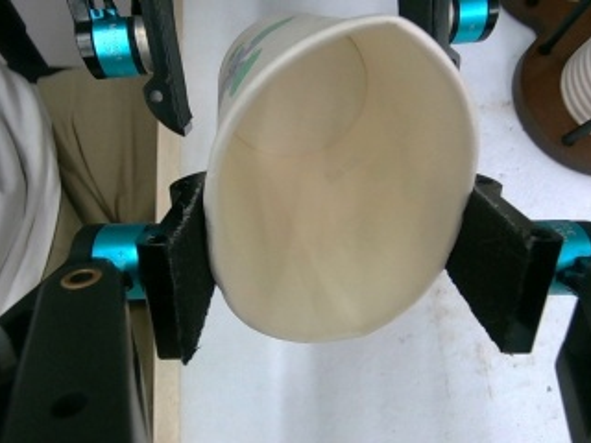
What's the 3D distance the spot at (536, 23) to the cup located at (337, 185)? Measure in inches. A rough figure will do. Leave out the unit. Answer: 9
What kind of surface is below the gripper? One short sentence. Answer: It's a white tabletop with a light wood-coloured edge.
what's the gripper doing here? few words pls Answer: Holding a paper cup
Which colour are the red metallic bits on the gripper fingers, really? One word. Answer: Blue
